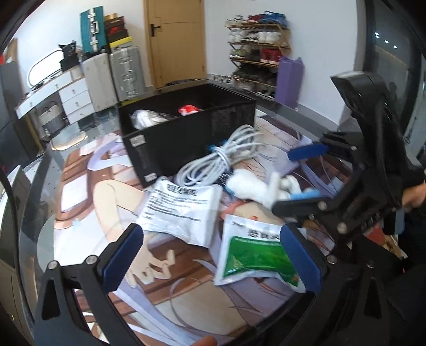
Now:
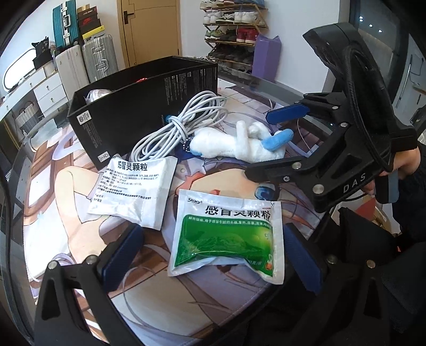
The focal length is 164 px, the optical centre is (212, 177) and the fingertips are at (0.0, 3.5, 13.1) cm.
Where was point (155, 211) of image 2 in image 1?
[205, 232]
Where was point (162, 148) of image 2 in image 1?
[208, 176]
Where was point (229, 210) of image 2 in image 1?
[267, 234]
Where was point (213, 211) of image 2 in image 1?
[253, 234]
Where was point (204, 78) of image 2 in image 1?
[245, 113]
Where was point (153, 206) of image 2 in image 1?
[202, 227]
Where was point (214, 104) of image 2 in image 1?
[252, 138]
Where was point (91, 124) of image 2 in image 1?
[144, 147]
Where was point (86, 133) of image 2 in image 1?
[137, 155]
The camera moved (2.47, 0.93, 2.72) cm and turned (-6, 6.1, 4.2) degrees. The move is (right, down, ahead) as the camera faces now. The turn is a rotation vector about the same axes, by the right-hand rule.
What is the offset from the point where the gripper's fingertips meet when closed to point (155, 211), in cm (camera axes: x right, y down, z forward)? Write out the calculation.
Same point in image 1: (205, 232)
Lens distortion: small
Without the rotation = (205, 232) rotated by (6, -6.1, -4.2) degrees = (191, 215)
Parallax in x = 191 - 155 = 36 px
Pixels from centre = 191 - 212 = -21 px
Depth = (focal length * move right - pixels from centre * move ahead) / parallax = (164 * 2.47 - (-21) * 2.72) / 36 = (405.08 - (-57.12)) / 36 = 462.2 / 36 = 12.8 cm
Right of the camera: about -4.6 cm
Down from the camera: about 2.9 cm
From the fingertips = (right, down, depth) - fingertips = (-4.6, 2.9, 12.8) - (0.0, 3.5, 13.1) = (-4.6, -0.6, -0.3) cm
Would closing now pinch that exact spot? maybe
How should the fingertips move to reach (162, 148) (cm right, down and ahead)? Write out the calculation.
Same point in image 1: (208, 176)
Lens distortion: too large to triangulate
Depth: about 15.3 cm
Right of the camera: about -4.8 cm
Down from the camera: about -2.8 cm
From the fingertips = (right, down, depth) - fingertips = (-4.8, -2.8, 15.3) - (0.0, 3.5, 13.1) = (-4.8, -6.3, 2.2) cm
Would closing now pinch that exact spot? no
